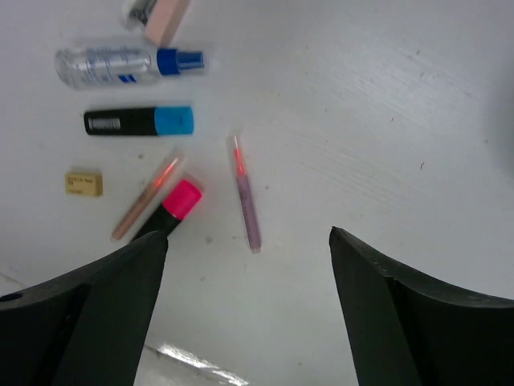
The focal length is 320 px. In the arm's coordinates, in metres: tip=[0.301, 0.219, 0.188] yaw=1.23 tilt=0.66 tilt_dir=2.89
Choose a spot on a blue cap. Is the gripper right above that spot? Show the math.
Blue cap: at (173, 121)
Going straight down, the gripper lands at: (266, 178)
Gap right in the picture ~ -0.083 m
Gap up in the picture ~ 0.057 m
Picture right, in the arm's axes = (cos(yaw), sin(yaw)) = (cos(1.23), sin(1.23)) = (0.334, 0.942)
Picture up, in the arm's axes = (-sin(yaw), cos(yaw)) = (-0.942, 0.334)
Move = gap right * picture right + gap up * picture up = -0.083 * (0.334, 0.942) + 0.057 * (-0.942, 0.334) = (-0.081, -0.059) m
Target = tip + move = (0.301, 0.219) + (-0.081, -0.059) = (0.220, 0.160) m
Length of the move = sqrt((-0.081)**2 + (-0.059)**2) = 0.100 m
Lined up (within 0.02 m)? 0.100 >= 0.02, so no
